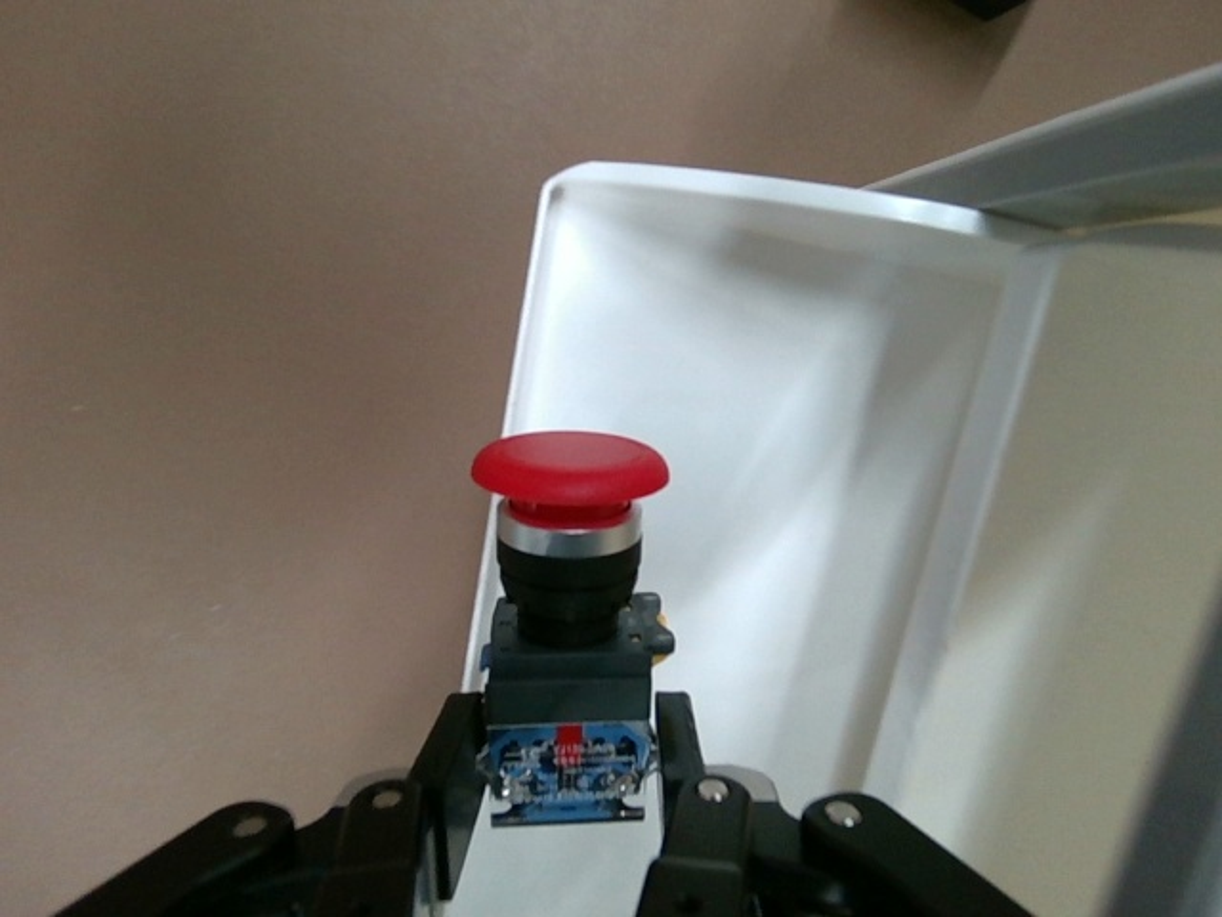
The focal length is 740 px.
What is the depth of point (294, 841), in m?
0.111
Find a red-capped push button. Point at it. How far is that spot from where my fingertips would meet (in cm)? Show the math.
Where the fingertips would meet: pixel (566, 730), depth ≈ 16.4 cm
Red-capped push button: pixel (562, 478), depth ≈ 14.3 cm
Ahead = object depth - fingertip depth = 14.3 - 16.4 = -2.1 cm
Right of the fingertips ≈ 0.1 cm
Down from the fingertips ≈ -5.6 cm
Distance = √(ahead² + right² + down²) = √((-2.1)² + 0.1² + (-5.6)²) = 6.0 cm
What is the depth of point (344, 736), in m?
0.385
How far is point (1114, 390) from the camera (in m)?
0.169
